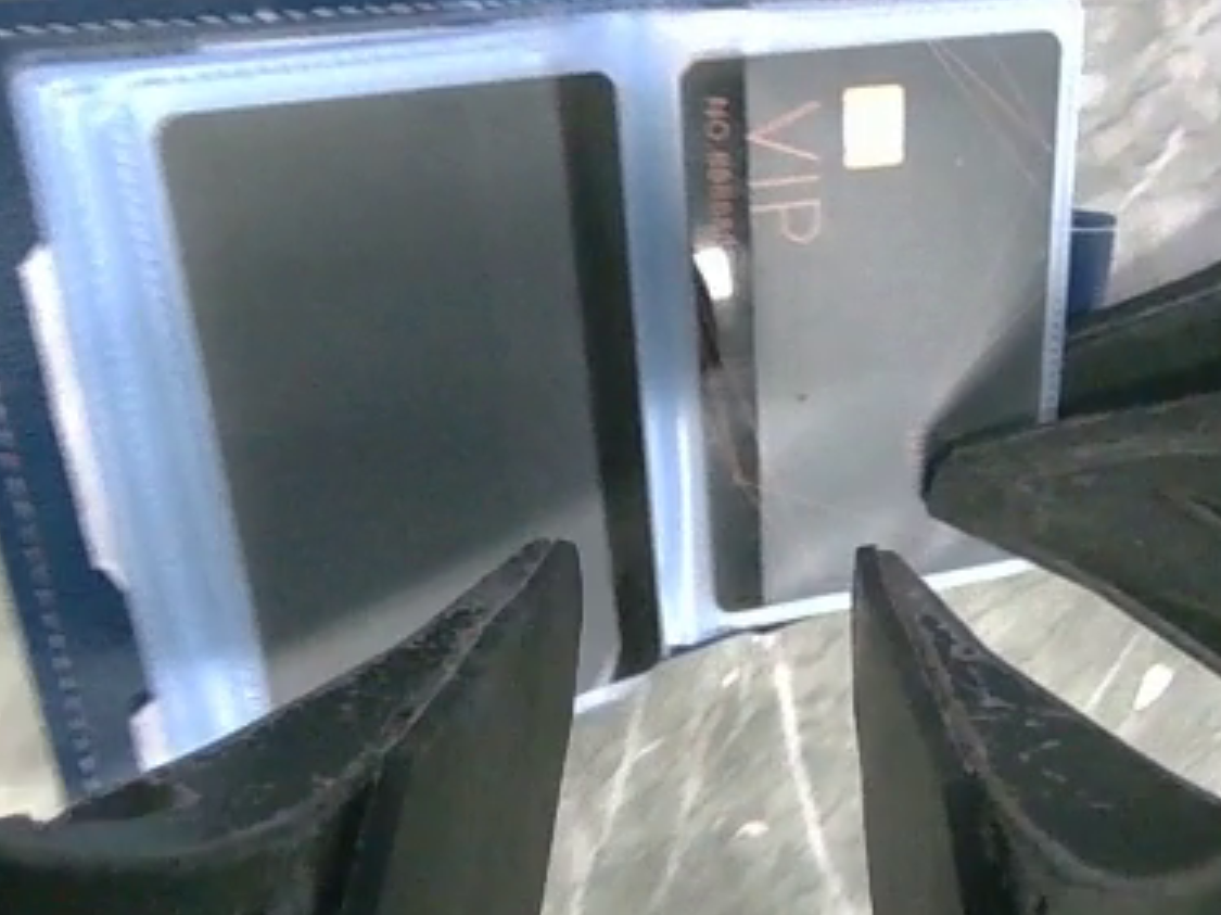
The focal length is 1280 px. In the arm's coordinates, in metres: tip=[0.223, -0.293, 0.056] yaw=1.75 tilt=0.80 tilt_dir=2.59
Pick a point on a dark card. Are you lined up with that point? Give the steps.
Dark card: pixel (874, 193)
Spot straight below the gripper: (638, 495)
Error right in the image ≈ 0.035 m
Error up in the image ≈ 0.039 m
Image right, in the arm's axes = (cos(yaw), sin(yaw)) = (cos(1.75), sin(1.75)) = (-0.178, 0.984)
Image up, in the arm's axes = (-sin(yaw), cos(yaw)) = (-0.984, -0.178)
Move = error right × image right + error up × image up = 0.035 × (-0.178, 0.984) + 0.039 × (-0.984, -0.178) = (-0.045, 0.027) m
Target = tip + move = (0.223, -0.293) + (-0.045, 0.027) = (0.178, -0.266) m
Distance to move = √((-0.045)² + 0.027²) = 0.052 m
Lined up (within 0.02 m)? 0.052 ≥ 0.02, so no
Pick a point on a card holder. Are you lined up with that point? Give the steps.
Card holder: pixel (346, 291)
Spot straight below the gripper: (638, 495)
Error right in the image ≈ -0.037 m
Error up in the image ≈ 0.034 m
Image right, in the arm's axes = (cos(yaw), sin(yaw)) = (cos(1.75), sin(1.75)) = (-0.178, 0.984)
Image up, in the arm's axes = (-sin(yaw), cos(yaw)) = (-0.984, -0.178)
Move = error right × image right + error up × image up = -0.037 × (-0.178, 0.984) + 0.034 × (-0.984, -0.178) = (-0.027, -0.042) m
Target = tip + move = (0.223, -0.293) + (-0.027, -0.042) = (0.196, -0.335) m
Distance to move = √((-0.027)² + (-0.042)²) = 0.050 m
Lined up (within 0.02 m)? 0.050 ≥ 0.02, so no
